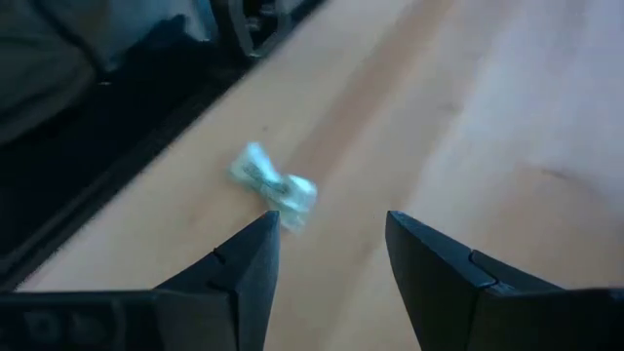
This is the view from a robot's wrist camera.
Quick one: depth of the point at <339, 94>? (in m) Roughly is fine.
0.22 meters
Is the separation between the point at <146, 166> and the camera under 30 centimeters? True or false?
true
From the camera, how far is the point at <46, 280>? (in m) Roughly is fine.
0.16 meters
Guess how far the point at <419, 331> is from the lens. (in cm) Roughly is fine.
9 centimeters
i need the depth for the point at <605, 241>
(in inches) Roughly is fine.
6 inches
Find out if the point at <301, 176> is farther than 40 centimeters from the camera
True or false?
false
